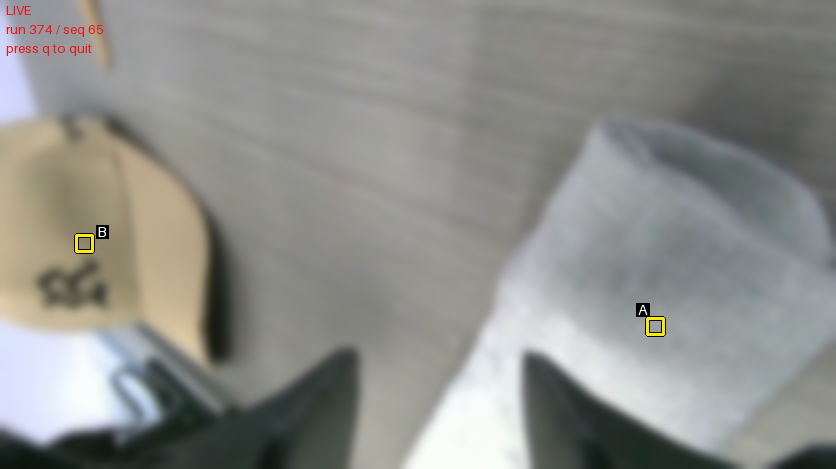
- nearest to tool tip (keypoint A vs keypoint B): Keypoint A
